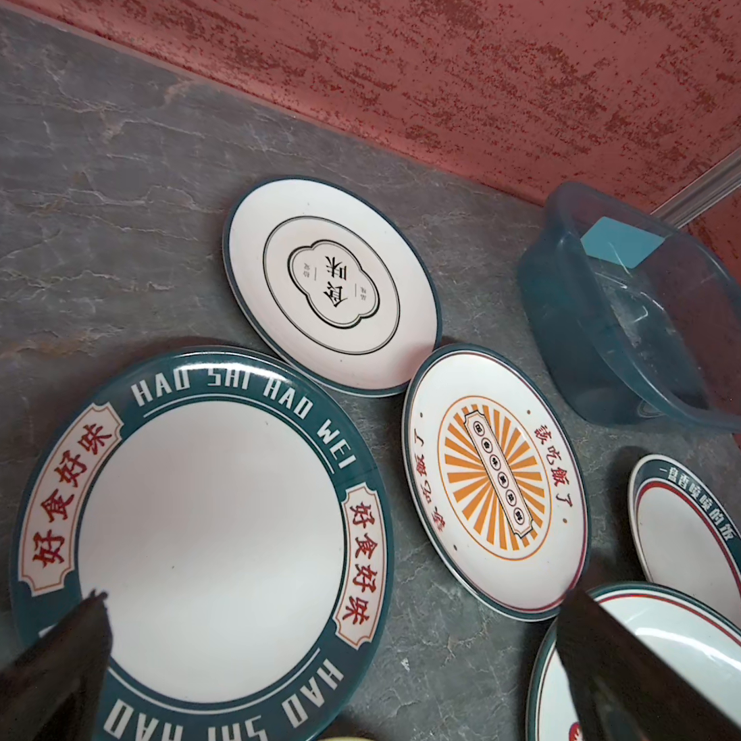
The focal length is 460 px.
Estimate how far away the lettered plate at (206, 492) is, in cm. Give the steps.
Real size ≈ 17.9 cm
Edge pixels: (13, 556), (392, 556)
Apparent size = 392 - 13 = 379 px
Depth = focal length * real size / apparent size = 460 * 17.9 / 379 = 21.7 cm
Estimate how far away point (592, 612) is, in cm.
8.4
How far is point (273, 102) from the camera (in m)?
0.435
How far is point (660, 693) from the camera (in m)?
0.067
